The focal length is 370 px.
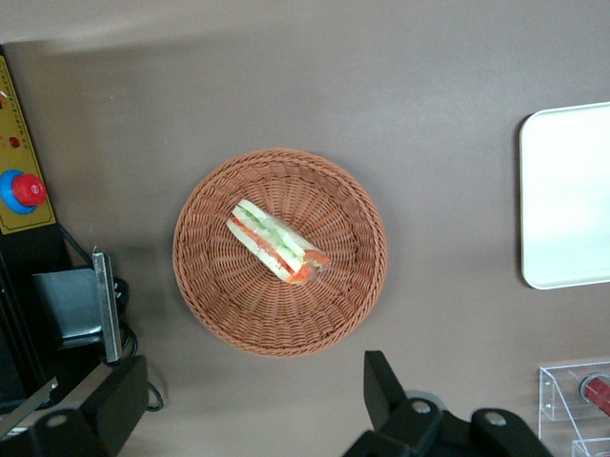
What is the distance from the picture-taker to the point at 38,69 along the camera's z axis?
0.515m

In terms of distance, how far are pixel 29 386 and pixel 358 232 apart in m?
0.458

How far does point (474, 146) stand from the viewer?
20.99 inches

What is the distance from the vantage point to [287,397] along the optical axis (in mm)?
606

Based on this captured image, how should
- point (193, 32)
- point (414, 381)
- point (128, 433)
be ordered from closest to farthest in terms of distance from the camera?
point (128, 433) < point (193, 32) < point (414, 381)

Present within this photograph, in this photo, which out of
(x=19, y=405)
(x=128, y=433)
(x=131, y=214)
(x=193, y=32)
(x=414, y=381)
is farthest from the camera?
(x=414, y=381)

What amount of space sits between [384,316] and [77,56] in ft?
1.921

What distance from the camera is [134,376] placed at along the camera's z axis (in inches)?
5.24

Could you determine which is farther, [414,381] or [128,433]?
[414,381]

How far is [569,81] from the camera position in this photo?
51.6 centimetres

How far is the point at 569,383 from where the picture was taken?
0.600 metres

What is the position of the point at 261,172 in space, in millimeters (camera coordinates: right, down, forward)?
(-64, -84, 511)

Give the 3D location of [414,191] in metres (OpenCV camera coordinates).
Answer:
(0.157, -0.061, 0.546)

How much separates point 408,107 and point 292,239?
0.259 m

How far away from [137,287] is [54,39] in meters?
0.368

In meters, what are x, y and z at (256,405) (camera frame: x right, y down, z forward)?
(-0.084, 0.284, 0.609)

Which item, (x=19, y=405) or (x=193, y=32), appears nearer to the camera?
(x=19, y=405)

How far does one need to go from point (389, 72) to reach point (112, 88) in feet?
1.281

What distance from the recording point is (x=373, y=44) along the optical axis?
50.9cm

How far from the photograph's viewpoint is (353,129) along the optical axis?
529mm

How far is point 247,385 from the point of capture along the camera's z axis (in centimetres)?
60.3

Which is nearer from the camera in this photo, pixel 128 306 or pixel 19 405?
pixel 19 405

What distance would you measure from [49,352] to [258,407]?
318mm
